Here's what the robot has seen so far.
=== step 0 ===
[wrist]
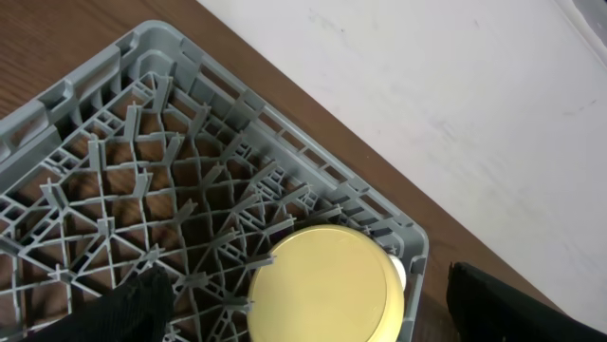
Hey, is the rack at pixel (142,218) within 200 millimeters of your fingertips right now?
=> No
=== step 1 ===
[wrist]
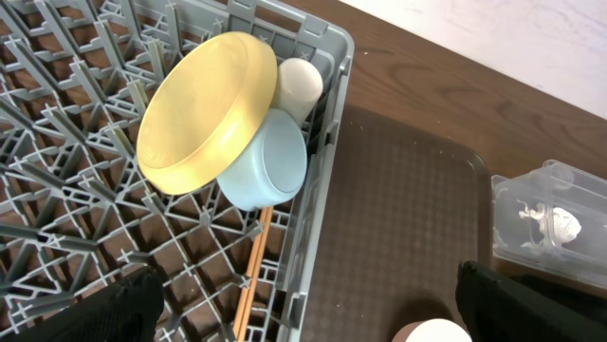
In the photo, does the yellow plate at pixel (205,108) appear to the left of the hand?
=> Yes
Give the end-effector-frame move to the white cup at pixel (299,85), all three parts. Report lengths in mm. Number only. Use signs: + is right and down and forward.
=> (-8, -7, 281)
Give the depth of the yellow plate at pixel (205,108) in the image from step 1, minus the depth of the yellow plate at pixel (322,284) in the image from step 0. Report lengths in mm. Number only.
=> -71
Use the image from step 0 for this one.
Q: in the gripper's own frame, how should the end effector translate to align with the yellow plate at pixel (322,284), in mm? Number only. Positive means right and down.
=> (19, 193)
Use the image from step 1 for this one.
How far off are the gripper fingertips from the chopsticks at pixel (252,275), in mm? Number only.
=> 273
